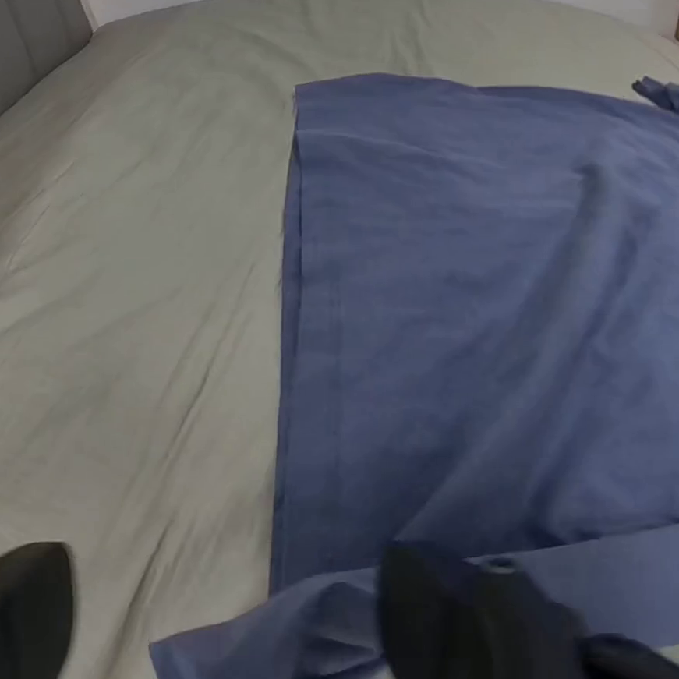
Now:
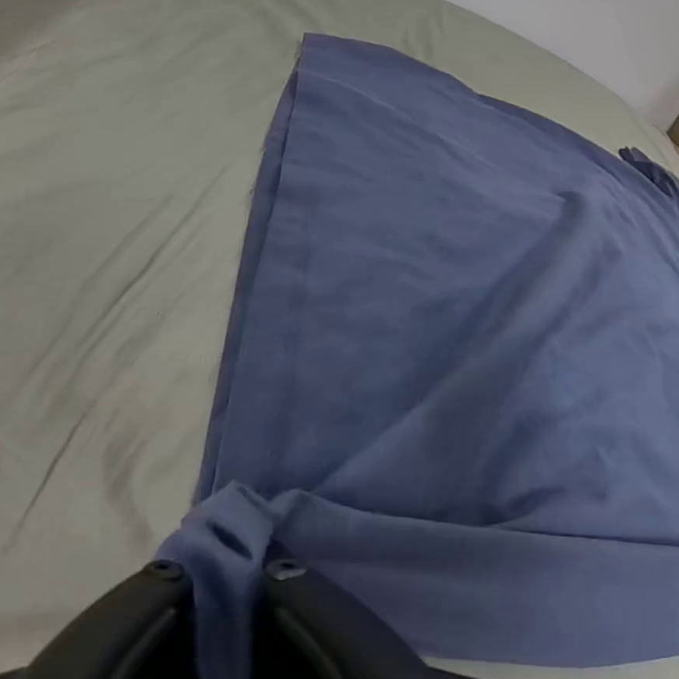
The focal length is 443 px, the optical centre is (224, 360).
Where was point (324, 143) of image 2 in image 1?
[337, 207]
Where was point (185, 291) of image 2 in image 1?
[238, 398]
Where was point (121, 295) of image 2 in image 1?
[186, 413]
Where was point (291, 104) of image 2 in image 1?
[298, 174]
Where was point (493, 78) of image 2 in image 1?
[489, 60]
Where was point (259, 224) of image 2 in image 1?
[292, 315]
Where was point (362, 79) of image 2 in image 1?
[360, 119]
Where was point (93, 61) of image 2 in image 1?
[113, 180]
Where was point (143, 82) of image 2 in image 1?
[162, 191]
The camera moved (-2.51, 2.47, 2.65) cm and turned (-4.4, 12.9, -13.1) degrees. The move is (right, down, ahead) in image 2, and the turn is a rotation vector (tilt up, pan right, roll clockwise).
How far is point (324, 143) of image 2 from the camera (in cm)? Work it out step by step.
Same point in image 1: (337, 207)
Lens distortion: too large to triangulate
Depth by eye ≈ 23.5 cm
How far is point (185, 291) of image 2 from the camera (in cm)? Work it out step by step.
Same point in image 1: (238, 398)
Lens distortion: small
With the camera's turn undone = (238, 398) rotated by (4.4, -12.9, 13.1) degrees = (133, 355)
Shift in y = 355 − 291 = 64 px
Pixels from centre = 355 − 360 = -5 px
Depth = (focal length × move down − pixels from centre × move ahead) ÷ shift = (443 × 2.47 − (-5) × 2.65) ÷ 64 = (1094.21 − (-13.25)) ÷ 64 = 1107.46 ÷ 64 = 17.3 cm
